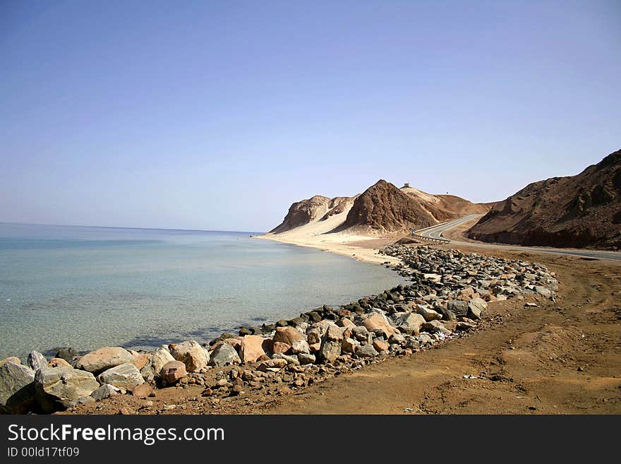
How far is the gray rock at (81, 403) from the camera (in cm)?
487.9
